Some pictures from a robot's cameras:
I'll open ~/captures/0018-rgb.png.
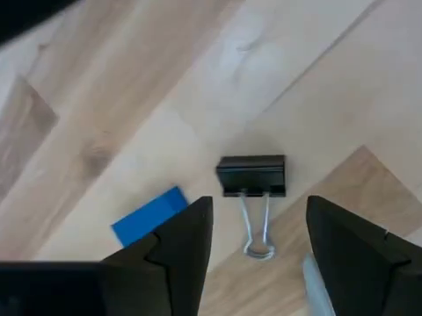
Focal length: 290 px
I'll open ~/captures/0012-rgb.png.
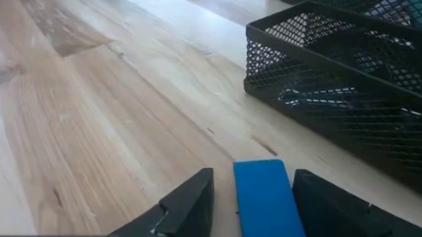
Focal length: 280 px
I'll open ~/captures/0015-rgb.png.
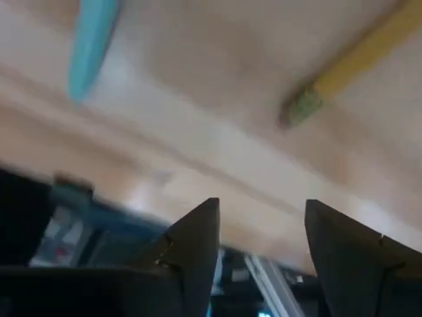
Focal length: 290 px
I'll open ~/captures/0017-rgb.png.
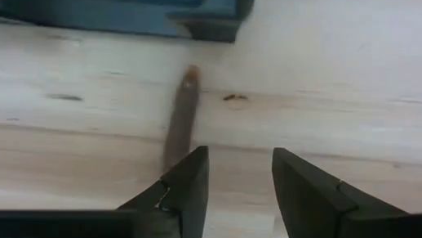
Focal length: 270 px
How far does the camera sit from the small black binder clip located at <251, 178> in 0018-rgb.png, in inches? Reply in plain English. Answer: 5.4 inches from the camera.
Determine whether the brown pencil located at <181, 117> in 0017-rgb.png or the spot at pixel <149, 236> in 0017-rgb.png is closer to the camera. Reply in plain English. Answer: The spot at pixel <149, 236> in 0017-rgb.png is closer to the camera.
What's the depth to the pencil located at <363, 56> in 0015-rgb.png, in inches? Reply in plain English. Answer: Roughly 3.1 inches.
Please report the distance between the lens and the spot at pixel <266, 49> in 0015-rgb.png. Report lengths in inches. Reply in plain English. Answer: Roughly 3.4 inches.
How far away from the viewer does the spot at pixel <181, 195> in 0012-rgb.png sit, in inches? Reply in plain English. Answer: 3.2 inches, roughly.
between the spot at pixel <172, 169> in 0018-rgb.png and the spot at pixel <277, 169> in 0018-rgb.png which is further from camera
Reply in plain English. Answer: Farther: the spot at pixel <172, 169> in 0018-rgb.png
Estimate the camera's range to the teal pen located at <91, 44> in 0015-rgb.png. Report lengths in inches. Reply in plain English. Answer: 3.7 inches from the camera.
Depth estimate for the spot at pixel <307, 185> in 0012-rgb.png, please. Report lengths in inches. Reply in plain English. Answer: 3.6 inches, roughly.
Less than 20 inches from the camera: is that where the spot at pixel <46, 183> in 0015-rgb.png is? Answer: Yes.
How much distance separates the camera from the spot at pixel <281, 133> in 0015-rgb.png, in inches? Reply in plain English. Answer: The spot at pixel <281, 133> in 0015-rgb.png sits about 4.7 inches away.
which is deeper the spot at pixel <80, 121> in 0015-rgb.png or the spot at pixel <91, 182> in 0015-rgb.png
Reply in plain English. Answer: The more distant is the spot at pixel <91, 182> in 0015-rgb.png.
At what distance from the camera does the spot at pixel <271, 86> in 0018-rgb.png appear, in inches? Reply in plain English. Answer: Maybe 5.3 inches.
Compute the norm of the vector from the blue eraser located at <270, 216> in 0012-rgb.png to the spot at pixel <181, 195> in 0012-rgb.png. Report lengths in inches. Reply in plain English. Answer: About 1.3 inches, straight-line.
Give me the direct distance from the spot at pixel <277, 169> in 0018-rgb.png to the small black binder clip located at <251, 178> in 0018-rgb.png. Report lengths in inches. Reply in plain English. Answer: roughly 0.5 inches
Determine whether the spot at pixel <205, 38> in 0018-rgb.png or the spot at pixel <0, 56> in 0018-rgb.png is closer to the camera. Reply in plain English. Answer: Should be the spot at pixel <205, 38> in 0018-rgb.png.
